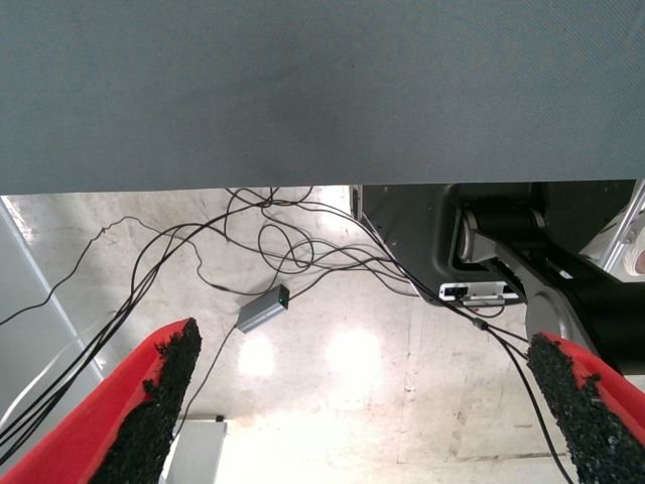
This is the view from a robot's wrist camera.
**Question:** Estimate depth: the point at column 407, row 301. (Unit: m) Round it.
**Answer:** Close to 1.49 m.

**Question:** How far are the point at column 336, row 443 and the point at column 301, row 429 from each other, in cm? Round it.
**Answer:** I'd say 23 cm.

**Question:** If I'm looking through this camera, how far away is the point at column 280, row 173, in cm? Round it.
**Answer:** Approximately 22 cm.

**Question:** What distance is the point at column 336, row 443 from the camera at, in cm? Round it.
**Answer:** Maybe 209 cm.

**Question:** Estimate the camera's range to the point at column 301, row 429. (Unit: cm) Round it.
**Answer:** Roughly 201 cm.

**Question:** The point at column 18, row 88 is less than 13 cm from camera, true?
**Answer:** no

